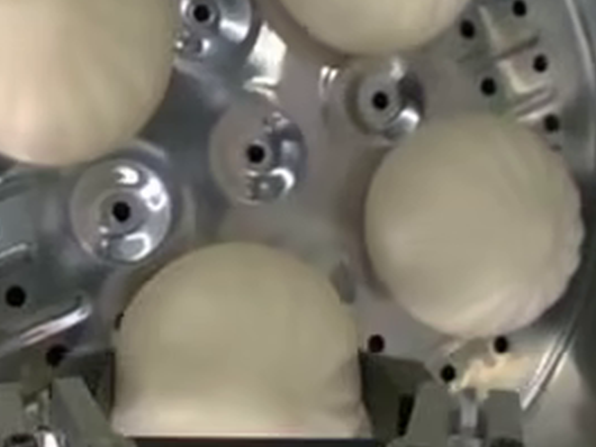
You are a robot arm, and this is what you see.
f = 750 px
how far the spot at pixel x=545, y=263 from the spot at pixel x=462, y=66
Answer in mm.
approx 81 mm
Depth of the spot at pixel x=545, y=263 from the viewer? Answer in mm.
253 mm from the camera.
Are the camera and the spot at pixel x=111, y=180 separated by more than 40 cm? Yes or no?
no
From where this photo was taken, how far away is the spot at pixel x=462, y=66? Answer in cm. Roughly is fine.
The spot at pixel x=462, y=66 sits about 29 cm away.
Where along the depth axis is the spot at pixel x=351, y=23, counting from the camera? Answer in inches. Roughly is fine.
That's 10 in.
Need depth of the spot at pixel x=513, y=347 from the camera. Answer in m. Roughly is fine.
Approximately 0.29 m.
